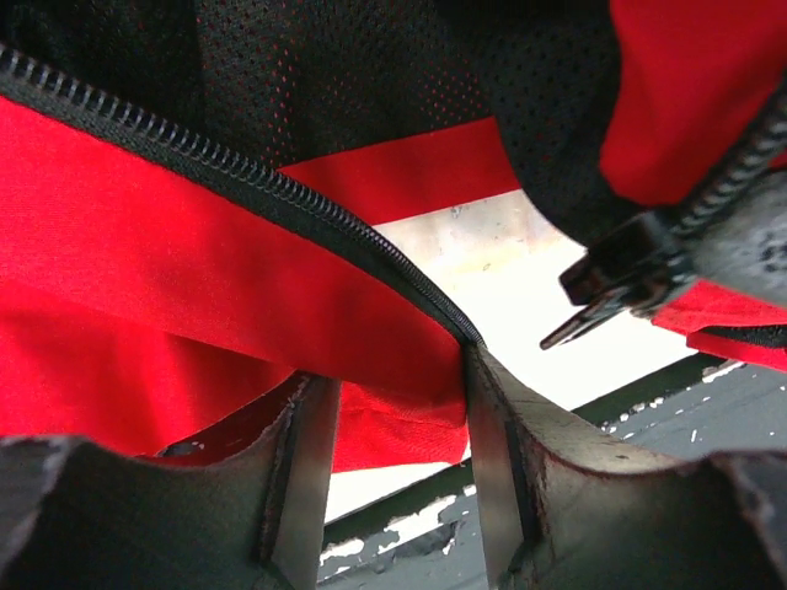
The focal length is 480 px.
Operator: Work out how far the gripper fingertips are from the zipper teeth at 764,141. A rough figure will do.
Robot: About 109 mm from the zipper teeth at 764,141.
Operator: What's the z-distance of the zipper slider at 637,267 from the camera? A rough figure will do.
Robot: 77 mm from the camera.
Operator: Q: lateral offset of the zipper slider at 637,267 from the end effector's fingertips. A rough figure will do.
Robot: It's 38 mm right.
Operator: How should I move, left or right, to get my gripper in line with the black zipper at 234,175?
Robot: Left, that's it.
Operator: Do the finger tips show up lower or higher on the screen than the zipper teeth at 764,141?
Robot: The finger tips are lower in the picture.
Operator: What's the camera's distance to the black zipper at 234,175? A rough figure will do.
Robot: Depth: 84 mm.
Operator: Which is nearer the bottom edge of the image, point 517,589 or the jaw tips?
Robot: Point 517,589 is nearer the bottom of the image than the jaw tips.
